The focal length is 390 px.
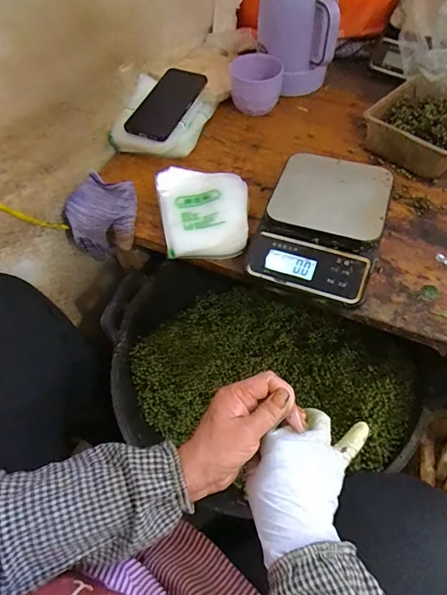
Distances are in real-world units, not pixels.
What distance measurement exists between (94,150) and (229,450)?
523 mm

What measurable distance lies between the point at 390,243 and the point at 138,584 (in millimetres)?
497

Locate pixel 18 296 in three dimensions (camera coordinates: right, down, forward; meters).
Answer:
(-0.269, -0.002, 0.511)

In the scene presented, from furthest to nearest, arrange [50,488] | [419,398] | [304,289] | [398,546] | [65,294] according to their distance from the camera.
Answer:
1. [65,294]
2. [419,398]
3. [304,289]
4. [398,546]
5. [50,488]

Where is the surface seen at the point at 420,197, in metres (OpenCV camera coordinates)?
(0.295, -0.150, 0.583)

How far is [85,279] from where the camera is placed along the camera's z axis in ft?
2.279

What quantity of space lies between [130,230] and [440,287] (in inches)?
16.45

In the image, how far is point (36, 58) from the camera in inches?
17.91

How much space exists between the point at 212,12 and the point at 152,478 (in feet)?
3.191

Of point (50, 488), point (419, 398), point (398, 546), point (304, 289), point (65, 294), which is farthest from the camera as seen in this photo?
point (65, 294)

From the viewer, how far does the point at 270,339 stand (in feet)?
2.272

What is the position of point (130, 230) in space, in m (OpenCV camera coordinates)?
(-0.132, -0.096, 0.552)

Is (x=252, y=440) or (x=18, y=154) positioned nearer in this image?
(x=252, y=440)

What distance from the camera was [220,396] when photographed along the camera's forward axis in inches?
13.62

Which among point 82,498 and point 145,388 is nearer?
point 82,498

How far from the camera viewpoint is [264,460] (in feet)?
1.092

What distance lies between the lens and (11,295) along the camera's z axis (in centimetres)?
50.6

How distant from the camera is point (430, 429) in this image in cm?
53.5

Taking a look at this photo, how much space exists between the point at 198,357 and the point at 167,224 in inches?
9.02

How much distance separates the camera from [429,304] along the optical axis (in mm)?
475

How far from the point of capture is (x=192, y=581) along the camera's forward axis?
0.376 metres

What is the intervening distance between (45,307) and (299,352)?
0.403m

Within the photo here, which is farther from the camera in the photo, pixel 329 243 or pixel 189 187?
pixel 189 187
